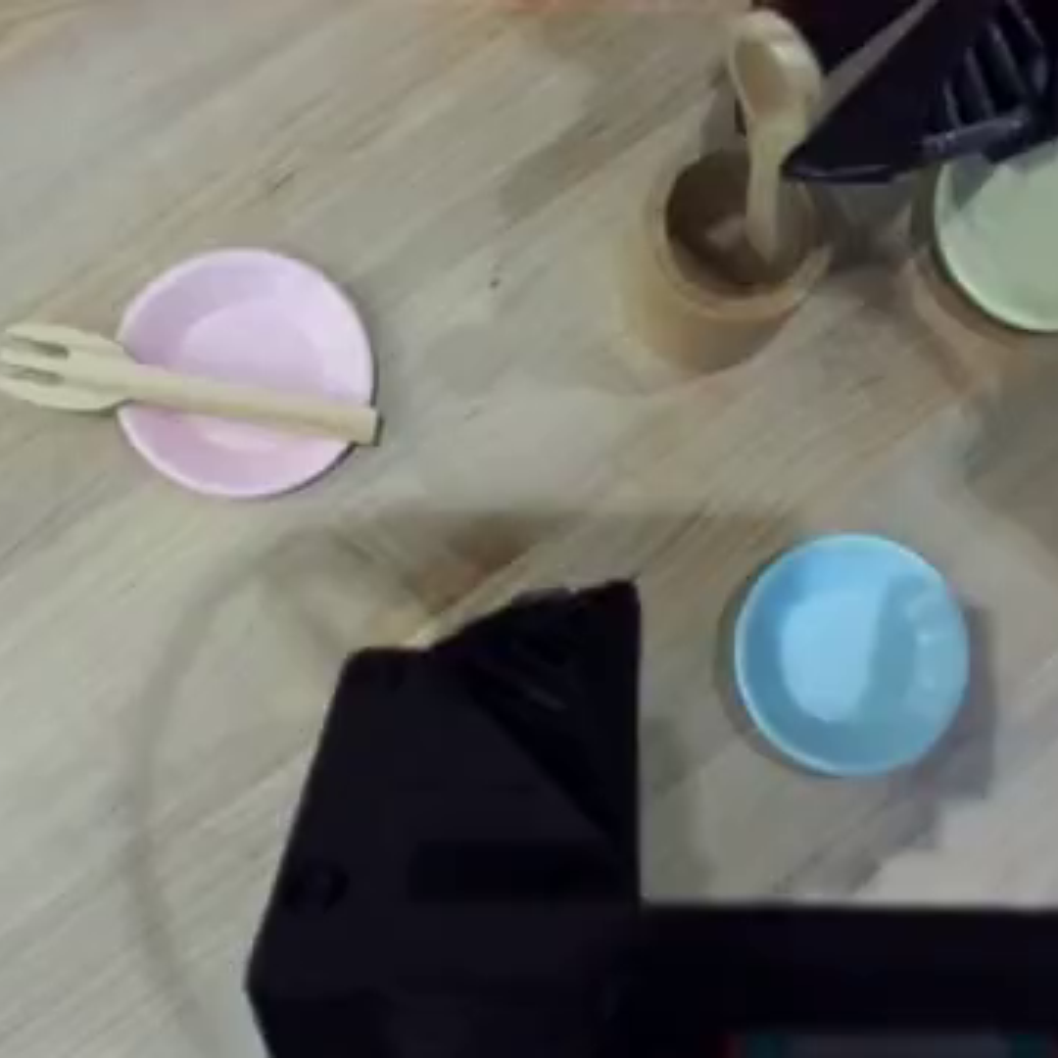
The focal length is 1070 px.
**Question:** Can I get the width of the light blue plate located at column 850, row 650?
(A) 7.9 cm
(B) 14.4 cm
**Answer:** A

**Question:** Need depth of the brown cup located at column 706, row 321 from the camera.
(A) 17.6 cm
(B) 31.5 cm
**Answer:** B

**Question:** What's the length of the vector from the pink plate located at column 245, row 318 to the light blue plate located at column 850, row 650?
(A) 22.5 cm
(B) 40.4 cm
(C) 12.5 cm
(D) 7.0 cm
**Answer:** A

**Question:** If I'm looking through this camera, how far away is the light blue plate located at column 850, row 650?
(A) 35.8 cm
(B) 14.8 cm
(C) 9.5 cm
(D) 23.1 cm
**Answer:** A

